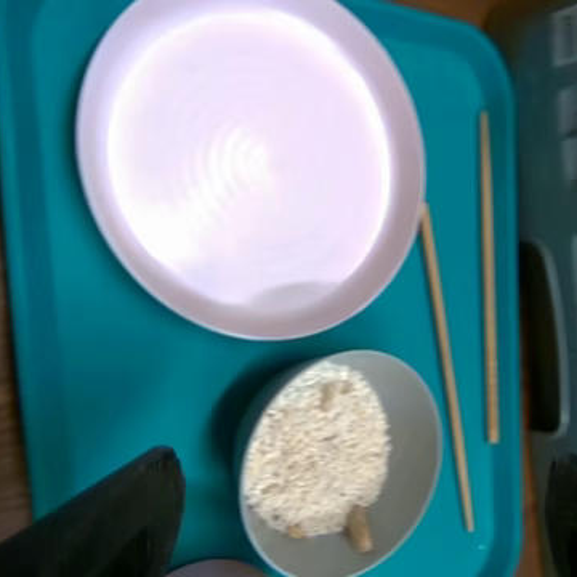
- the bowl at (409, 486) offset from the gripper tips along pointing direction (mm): 153
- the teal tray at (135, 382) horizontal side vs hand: left
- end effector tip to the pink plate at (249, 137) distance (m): 0.22
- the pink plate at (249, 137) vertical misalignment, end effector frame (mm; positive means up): 24
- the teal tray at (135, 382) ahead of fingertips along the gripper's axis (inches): 5
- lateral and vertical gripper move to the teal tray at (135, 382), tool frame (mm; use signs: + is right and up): -113, -80
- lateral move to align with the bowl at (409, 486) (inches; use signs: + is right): 1
